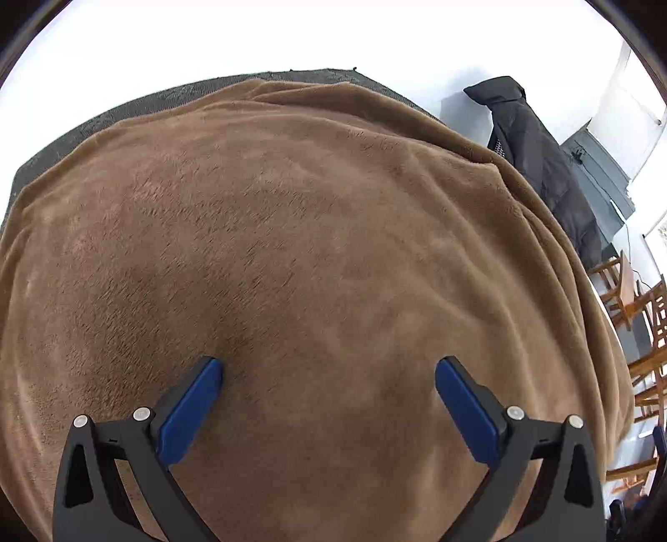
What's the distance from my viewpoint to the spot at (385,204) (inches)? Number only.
6.6
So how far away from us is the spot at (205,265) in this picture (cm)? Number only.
12.9
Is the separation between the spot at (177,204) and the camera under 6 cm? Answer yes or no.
No
